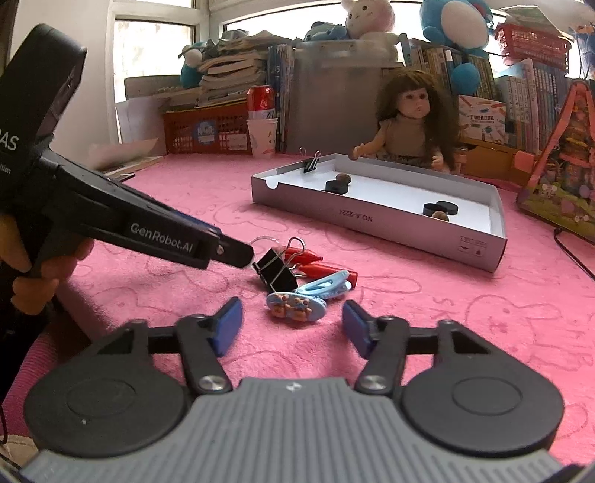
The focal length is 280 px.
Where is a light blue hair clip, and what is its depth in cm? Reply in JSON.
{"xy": [324, 285], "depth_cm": 18.6}
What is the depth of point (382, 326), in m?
0.09
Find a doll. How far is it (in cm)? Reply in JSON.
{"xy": [413, 123], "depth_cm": 47.7}
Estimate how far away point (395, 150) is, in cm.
52.2
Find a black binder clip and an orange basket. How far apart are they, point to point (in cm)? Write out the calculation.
Black binder clip: at (274, 268), depth: about 19.3 cm
Orange basket: at (206, 130), depth: about 76.2 cm
Gap in the image plane: about 42.1 cm
Depth gap = 76.2 - 19.3 = 56.9 cm
Straight-line distance = sqrt(gap in the image plane^2 + depth gap^2) = sqrt(42.1^2 + 56.9^2) = 70.8 cm
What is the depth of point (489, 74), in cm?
45.1
